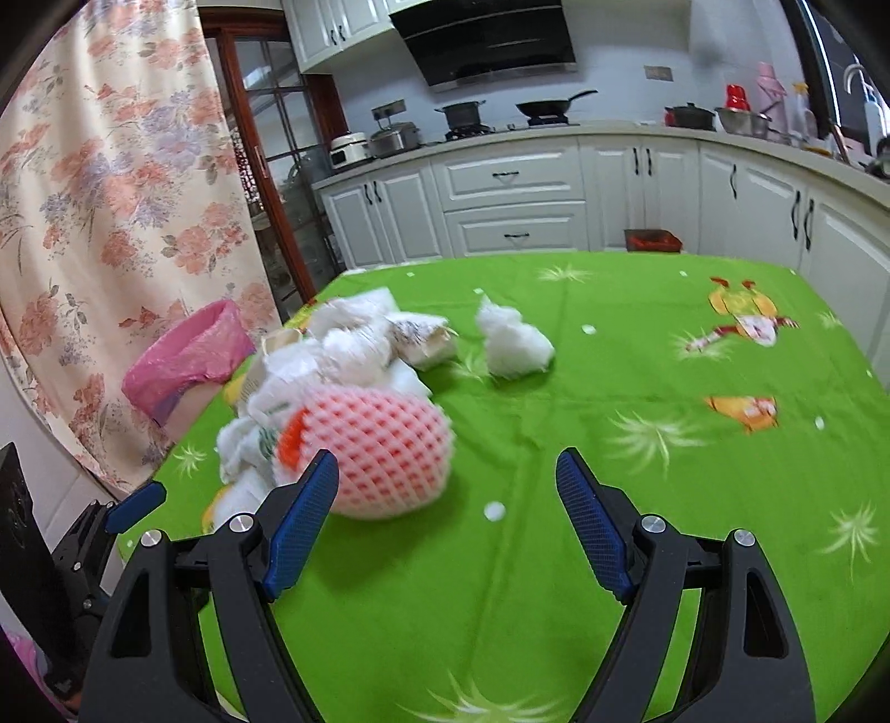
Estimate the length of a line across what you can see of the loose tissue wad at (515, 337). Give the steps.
Physical size: about 5.6 cm
Opposite edges: (507, 306), (525, 375)
Size in pixels = sqrt((525 - 507)^2 + (375 - 306)^2) = 71 px
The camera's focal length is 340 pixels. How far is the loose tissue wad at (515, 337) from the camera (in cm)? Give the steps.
Depth = focal length * physical size / size in pixels = 340 * 5.6 / 71 = 26.8 cm
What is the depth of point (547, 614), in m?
0.135
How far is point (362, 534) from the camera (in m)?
0.200
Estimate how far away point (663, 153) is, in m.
1.082
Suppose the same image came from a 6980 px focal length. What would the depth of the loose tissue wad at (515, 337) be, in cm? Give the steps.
Depth = focal length * physical size / size in pixels = 6980 * 5.6 / 71 = 550.5 cm
